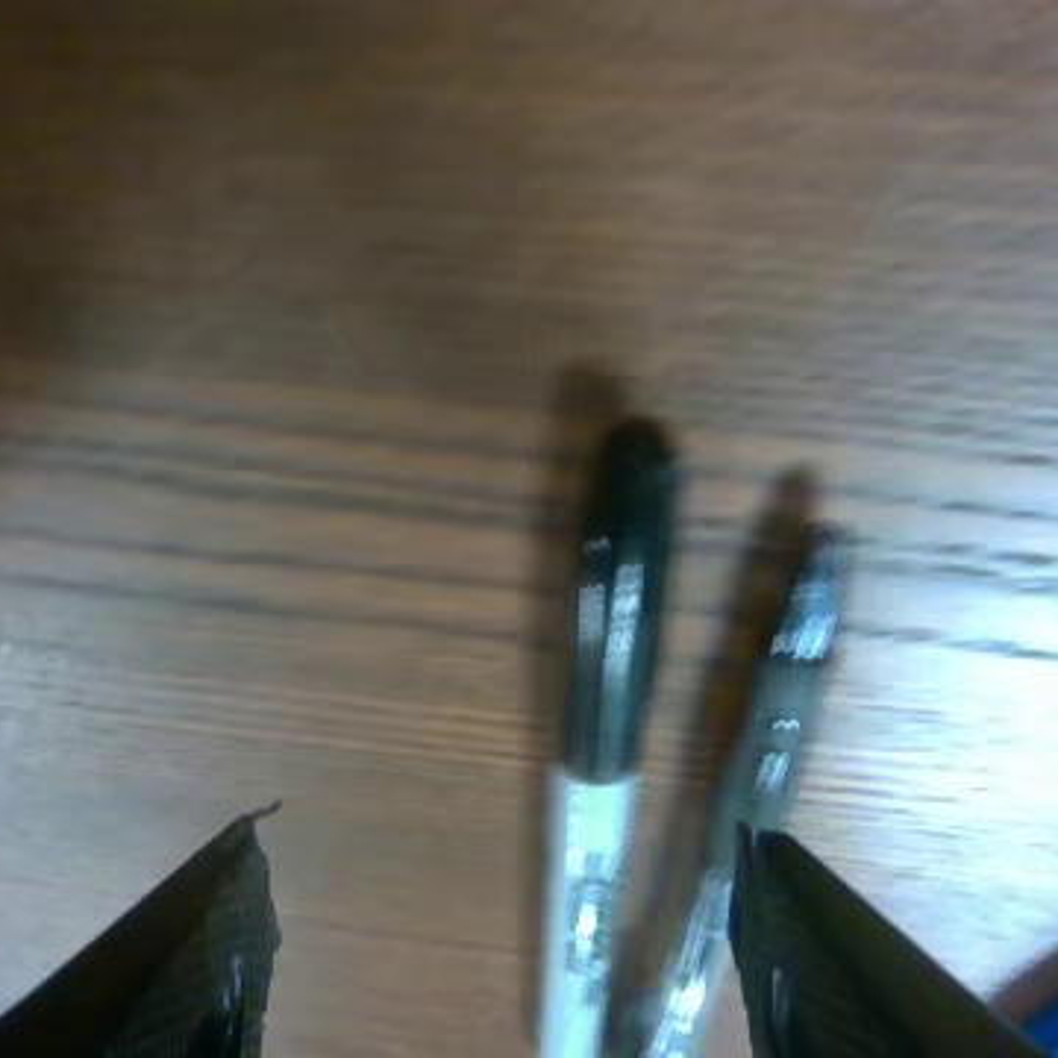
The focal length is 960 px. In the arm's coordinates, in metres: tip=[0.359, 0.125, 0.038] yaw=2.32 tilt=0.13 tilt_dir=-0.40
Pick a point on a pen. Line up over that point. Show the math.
Pen: at (624, 545)
Spot straight below the gripper: (549, 619)
Offset right in the picture ≈ 0.010 m
Offset up in the picture ≈ 0.017 m
Picture right, in the arm's axes = (cos(yaw), sin(yaw)) = (cos(2.32), sin(2.32)) = (-0.681, 0.732)
Picture up, in the arm's axes = (-sin(yaw), cos(yaw)) = (-0.732, -0.681)
Move = offset right × picture right + offset up × picture up = 0.010 × (-0.681, 0.732) + 0.017 × (-0.732, -0.681) = (-0.019, -0.004) m
Goal = tip + move = (0.359, 0.125) + (-0.019, -0.004) = (0.340, 0.121) m
Length of the move = √((-0.019)² + (-0.004)²) = 0.019 m
Lined up already (within 0.02 m)? 0.019 < 0.02, so yes
